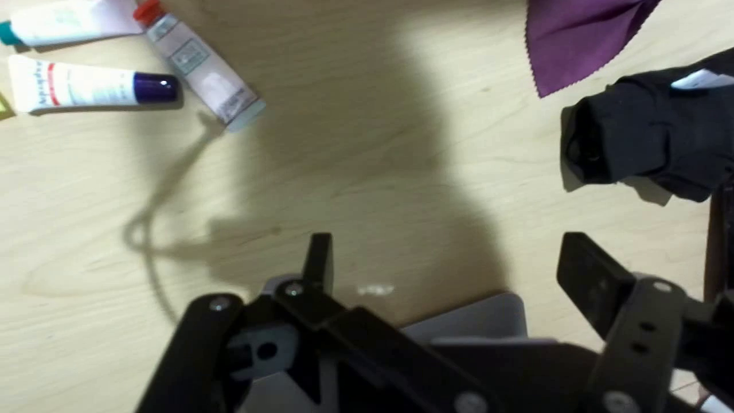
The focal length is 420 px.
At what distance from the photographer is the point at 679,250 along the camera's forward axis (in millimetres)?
388

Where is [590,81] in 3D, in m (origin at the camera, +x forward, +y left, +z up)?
(0.311, -0.163, 0.093)

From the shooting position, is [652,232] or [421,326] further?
[652,232]

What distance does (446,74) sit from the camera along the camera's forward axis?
28.6cm

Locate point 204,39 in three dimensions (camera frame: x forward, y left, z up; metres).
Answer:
(0.248, 0.097, 0.099)

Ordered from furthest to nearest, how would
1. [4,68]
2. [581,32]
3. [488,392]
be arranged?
[581,32] > [4,68] > [488,392]

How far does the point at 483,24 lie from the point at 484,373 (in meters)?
0.255

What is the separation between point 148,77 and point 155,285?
0.139 meters

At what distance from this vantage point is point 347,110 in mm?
279

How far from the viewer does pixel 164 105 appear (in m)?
0.253

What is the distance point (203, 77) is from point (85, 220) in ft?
0.388

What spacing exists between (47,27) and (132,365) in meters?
0.223

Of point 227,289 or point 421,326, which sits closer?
point 227,289

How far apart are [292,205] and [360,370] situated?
8.50 inches

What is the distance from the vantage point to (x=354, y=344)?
3.40 inches

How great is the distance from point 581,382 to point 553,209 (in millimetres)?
279

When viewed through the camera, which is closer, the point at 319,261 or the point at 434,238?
the point at 319,261

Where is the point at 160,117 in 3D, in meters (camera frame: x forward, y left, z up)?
(0.255, 0.126, 0.055)

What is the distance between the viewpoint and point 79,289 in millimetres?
277

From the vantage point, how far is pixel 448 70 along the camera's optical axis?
285 mm

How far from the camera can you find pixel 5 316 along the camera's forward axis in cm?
27.2

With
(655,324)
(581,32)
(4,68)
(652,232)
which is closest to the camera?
(655,324)

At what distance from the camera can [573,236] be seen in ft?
0.499
